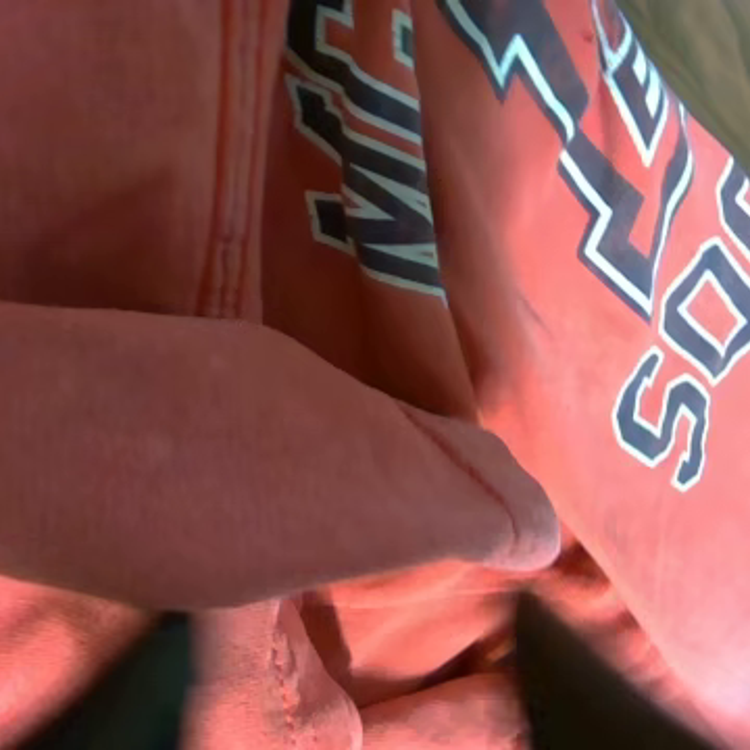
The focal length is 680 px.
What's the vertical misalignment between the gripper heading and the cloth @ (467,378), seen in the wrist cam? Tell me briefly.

Move 7mm up.

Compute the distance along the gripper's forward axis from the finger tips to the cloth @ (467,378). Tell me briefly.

It's 62mm.

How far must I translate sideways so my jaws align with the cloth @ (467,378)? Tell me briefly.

25mm to the right, roughly.

